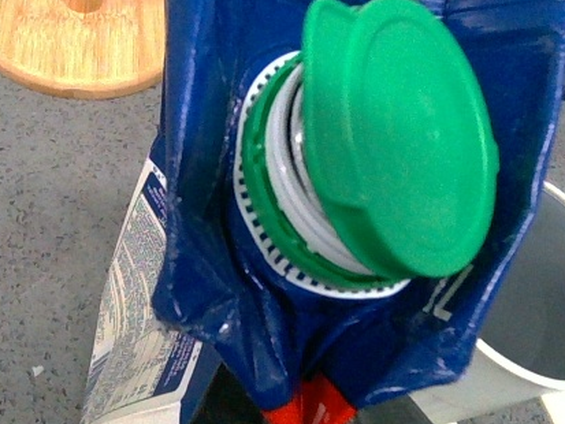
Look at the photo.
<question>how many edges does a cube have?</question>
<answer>12 edges</answer>
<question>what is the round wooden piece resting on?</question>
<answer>the grey speckled surface</answer>
<question>what's the real distance the spot near [19, 15] to the spot near [204, 209]
(in cm) Return JSON.</question>
<answer>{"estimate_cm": 28.4}</answer>
<question>Checking: how far is the spot near [204, 209] from my camera right now, in cm? Return JSON.</question>
<answer>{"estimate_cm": 6.5}</answer>
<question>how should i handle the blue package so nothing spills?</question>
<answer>keep it upright and hold it gently</answer>
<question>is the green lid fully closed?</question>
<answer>no, it's flipped partway open.</answer>
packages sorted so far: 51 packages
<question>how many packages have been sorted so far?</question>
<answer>51 packages</answer>
